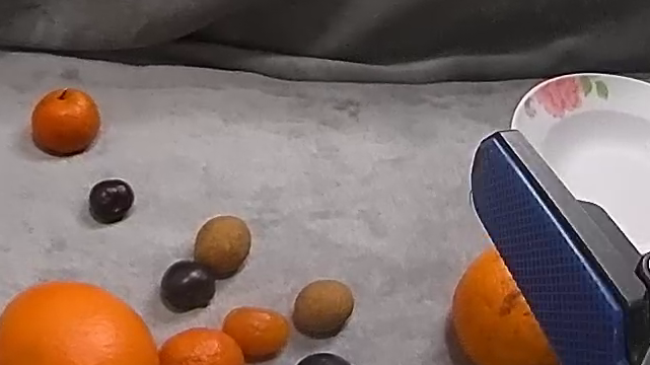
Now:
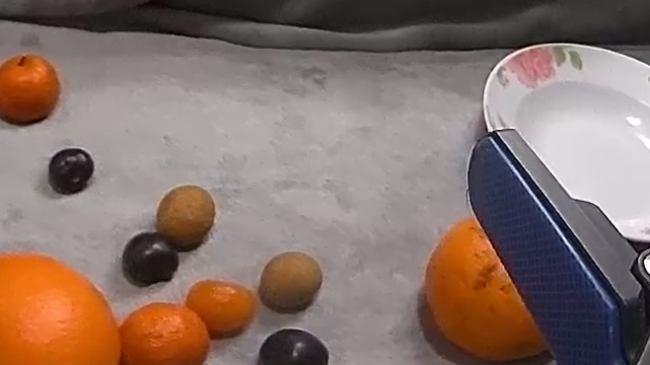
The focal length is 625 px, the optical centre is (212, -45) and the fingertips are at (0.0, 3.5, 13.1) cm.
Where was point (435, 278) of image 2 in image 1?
[461, 302]
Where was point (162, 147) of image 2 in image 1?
[200, 178]
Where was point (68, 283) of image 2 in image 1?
[110, 308]
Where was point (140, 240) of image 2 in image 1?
[178, 268]
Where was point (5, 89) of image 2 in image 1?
[46, 121]
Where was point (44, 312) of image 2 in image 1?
[88, 336]
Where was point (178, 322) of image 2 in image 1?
[216, 346]
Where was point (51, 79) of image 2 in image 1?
[91, 112]
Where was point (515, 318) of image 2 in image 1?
[537, 340]
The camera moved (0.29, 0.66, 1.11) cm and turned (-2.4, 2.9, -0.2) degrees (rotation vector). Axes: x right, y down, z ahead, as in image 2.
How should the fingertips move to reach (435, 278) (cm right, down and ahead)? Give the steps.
Match in image 1: (461, 302)
Lens distortion: too large to triangulate
Estimated depth: about 22.6 cm
Right of the camera: about 9.4 cm
Down from the camera: about 13.7 cm
From the fingertips = (right, down, depth) - fingertips = (9.4, 13.7, 22.6) - (0.0, 3.5, 13.1) = (9.4, 10.2, 9.5) cm
If I closed now, would that point be between the fingertips? no
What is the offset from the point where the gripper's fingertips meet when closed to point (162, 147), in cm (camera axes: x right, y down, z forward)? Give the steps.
Match in image 1: (200, 178)
Lens distortion: small
With the camera's turn undone = (200, 178) rotated by (2.4, -2.9, 0.2) degrees = (168, 149)
Disparity in x = 168 - 162 = 6 px, too small to triangulate
Estimated depth: about 33.1 cm
Right of the camera: about -2.7 cm
Down from the camera: about 10.6 cm
From the fingertips = (right, down, depth) - fingertips = (-2.7, 10.6, 33.1) - (0.0, 3.5, 13.1) = (-2.7, 7.1, 20.0) cm
If I closed now, would that point be between the fingertips? no
